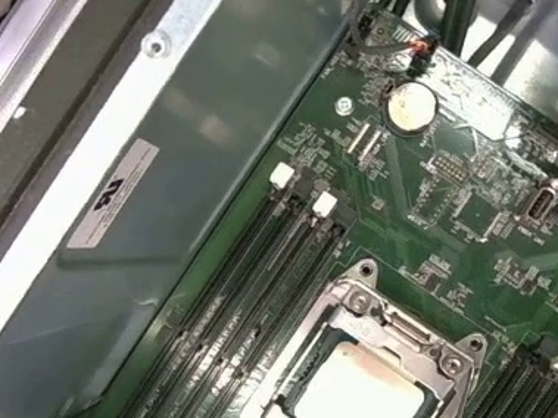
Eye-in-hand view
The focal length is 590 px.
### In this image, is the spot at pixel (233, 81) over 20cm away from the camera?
No.

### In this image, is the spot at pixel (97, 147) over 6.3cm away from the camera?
Yes.

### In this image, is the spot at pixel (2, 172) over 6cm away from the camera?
Yes.

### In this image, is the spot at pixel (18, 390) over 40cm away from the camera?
No.

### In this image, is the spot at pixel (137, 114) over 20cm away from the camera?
No.

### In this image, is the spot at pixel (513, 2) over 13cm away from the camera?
Yes.

